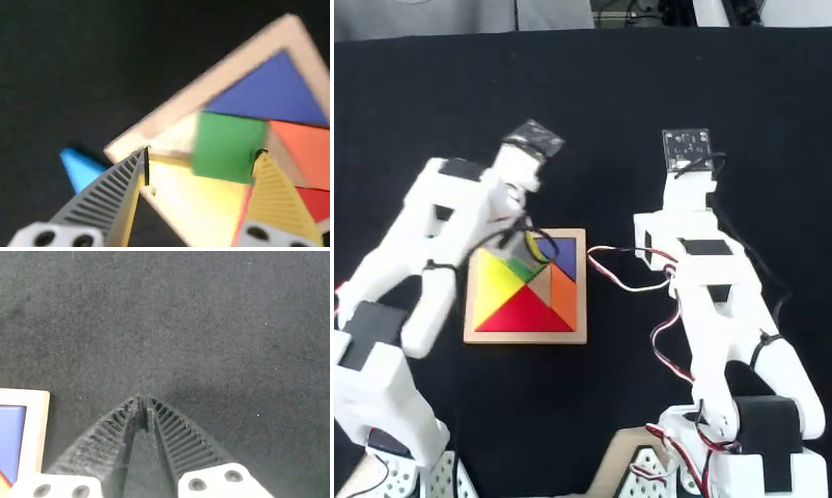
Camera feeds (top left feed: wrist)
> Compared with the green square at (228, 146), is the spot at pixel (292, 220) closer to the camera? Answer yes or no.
yes
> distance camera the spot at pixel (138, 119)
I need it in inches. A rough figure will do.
The camera is 5 in from the spot at pixel (138, 119).
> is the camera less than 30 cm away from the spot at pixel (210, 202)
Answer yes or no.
yes
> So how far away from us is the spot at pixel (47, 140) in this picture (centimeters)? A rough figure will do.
Roughly 14 cm.
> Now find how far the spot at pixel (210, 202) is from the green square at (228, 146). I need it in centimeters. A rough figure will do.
It comes to 4 cm.
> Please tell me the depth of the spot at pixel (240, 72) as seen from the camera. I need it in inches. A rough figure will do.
It's roughly 5 in from the lens.
